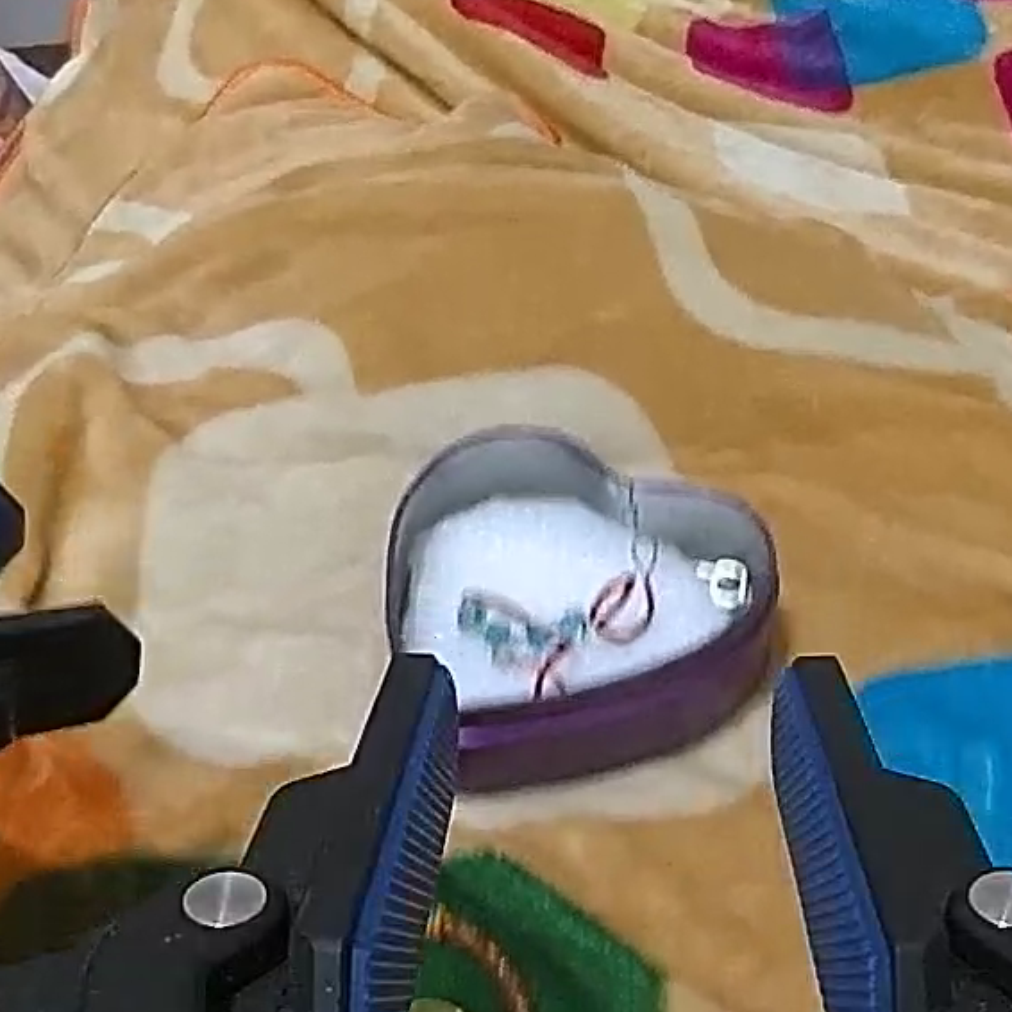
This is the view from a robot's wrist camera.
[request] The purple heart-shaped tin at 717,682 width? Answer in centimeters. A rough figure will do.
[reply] 10 cm.
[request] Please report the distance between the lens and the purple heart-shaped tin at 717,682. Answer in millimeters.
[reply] 257 mm.
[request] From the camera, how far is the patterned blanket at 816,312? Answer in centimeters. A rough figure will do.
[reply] 38 cm.
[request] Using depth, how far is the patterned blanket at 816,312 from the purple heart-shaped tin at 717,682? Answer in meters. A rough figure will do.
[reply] 0.17 m.
